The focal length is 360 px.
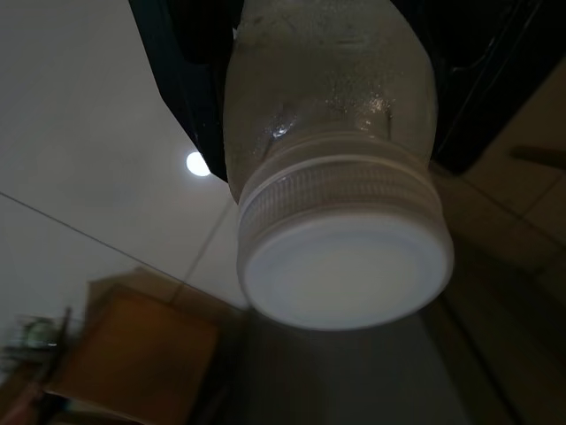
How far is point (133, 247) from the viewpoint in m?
0.860

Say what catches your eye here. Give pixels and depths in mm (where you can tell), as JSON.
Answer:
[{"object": "white screw lid", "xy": [345, 266], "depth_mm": 64}, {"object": "clear jar", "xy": [327, 133]}]

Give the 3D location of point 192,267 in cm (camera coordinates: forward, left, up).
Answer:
(92.1, 23.5, -15.3)

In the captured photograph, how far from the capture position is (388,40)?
0.227ft

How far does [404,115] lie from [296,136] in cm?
2.1

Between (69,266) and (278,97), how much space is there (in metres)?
0.971

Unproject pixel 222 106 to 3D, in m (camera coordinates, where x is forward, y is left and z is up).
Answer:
(0.075, 0.013, 0.021)

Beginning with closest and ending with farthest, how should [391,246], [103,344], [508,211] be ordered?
1. [391,246]
2. [103,344]
3. [508,211]

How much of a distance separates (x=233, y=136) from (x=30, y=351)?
3.684 ft

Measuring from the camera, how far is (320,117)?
67 mm

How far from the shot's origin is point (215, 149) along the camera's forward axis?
81 mm

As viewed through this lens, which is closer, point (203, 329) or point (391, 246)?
point (391, 246)

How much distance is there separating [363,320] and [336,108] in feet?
0.145

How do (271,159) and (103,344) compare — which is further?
(103,344)

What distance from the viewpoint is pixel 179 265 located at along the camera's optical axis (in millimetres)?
906

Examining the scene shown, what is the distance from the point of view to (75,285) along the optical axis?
0.900 metres

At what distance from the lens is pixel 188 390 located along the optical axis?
833 mm

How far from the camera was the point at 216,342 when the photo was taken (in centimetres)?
95.7
